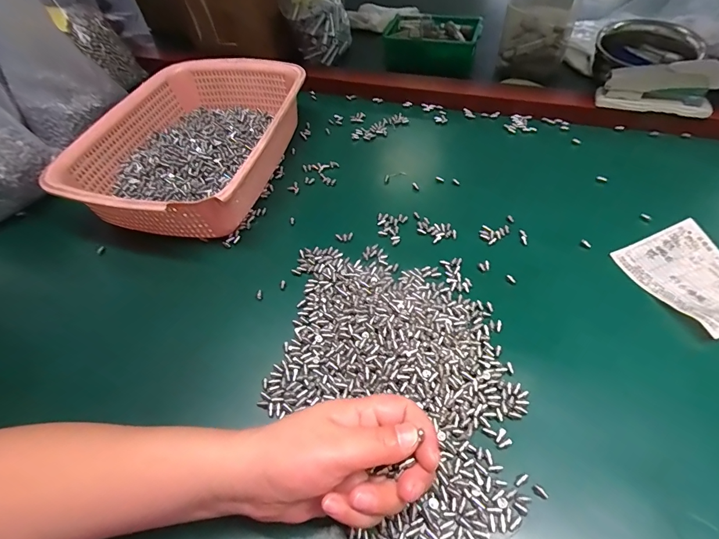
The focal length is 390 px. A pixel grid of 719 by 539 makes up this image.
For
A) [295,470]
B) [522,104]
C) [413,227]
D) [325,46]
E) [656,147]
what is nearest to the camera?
[295,470]

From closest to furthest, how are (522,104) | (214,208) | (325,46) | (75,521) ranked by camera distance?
(75,521) < (214,208) < (522,104) < (325,46)

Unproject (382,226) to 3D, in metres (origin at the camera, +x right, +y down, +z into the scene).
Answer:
(0.025, -0.047, 0.423)

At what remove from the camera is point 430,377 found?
0.30 meters

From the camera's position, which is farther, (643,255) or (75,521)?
(643,255)

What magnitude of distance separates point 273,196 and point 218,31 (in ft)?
1.27

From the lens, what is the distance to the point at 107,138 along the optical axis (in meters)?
0.47

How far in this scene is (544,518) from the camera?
25.3 cm

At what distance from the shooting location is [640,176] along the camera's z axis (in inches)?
17.59

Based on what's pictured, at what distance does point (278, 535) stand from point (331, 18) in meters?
0.68

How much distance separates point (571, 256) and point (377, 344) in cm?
22.0

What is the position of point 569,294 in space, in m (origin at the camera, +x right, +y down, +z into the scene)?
(0.196, 0.024, 0.363)

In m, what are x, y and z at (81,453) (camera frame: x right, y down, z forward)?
(-0.173, 0.114, 0.241)

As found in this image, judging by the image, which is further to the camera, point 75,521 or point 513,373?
point 513,373

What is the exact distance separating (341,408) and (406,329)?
107 mm

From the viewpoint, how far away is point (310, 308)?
1.186 feet

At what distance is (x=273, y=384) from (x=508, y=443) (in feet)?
0.61

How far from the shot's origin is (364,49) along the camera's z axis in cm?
70.0

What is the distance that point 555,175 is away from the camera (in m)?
0.47

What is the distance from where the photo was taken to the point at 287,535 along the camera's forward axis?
0.26 meters

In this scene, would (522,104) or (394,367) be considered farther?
(522,104)

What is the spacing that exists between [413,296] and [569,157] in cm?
29.8

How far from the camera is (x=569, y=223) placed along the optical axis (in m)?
0.41
